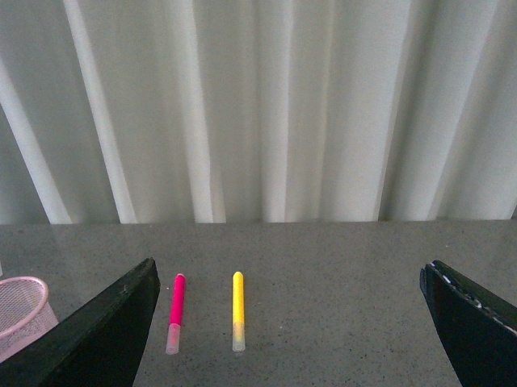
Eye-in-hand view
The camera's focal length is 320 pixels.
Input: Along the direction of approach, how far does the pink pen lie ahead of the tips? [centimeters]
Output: 25.5 cm
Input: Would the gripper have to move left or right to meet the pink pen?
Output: left
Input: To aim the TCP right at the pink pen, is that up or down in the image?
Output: down
